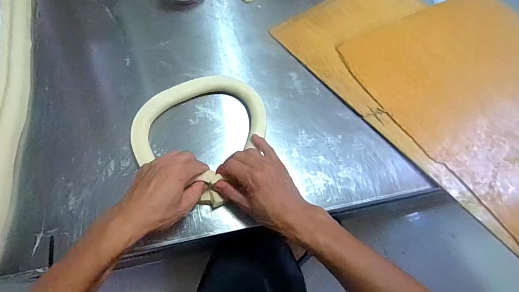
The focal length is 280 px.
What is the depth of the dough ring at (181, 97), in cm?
48.0
